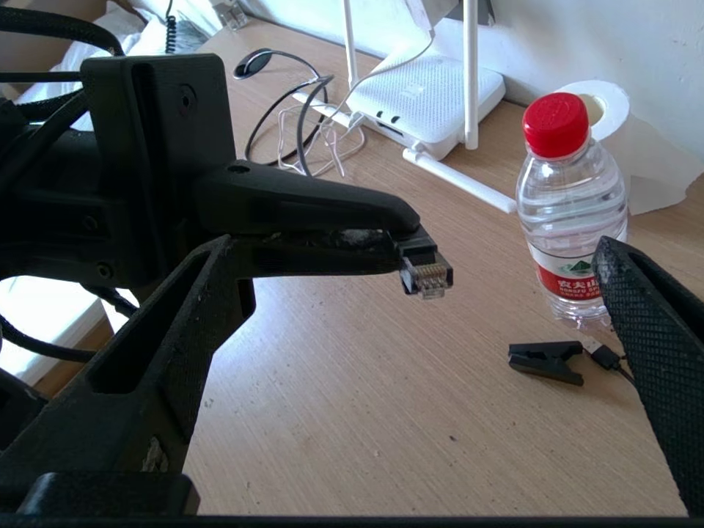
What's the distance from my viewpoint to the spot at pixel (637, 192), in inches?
15.5 in.
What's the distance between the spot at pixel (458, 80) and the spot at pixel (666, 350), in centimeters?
52.6 cm.
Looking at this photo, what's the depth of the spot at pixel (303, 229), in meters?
0.170 m.
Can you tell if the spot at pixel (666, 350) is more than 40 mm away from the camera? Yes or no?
Yes.
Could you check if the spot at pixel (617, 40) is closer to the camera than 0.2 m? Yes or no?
No.
